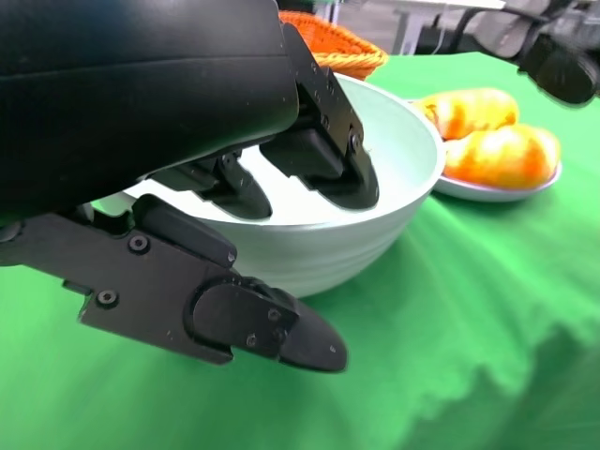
**Camera-to-bowl at (375,235) range? Roughly is fine.**
about 7 inches

**I'd like the distance from the camera to the plate at (497,187). Roughly is fine.**
about 12 inches

**What's the z-distance of the spot at (558,212) from the camera? Roughly is fine.**
about 13 inches

**Need depth of the spot at (413,146) from the camera. Roughly is fine.**
about 10 inches

**depth check: the spot at (488,199) beyond the spot at (38,93)?**
yes

**Looking at this photo, is the spot at (271,60) farther from the camera than the spot at (57,108)?**
yes

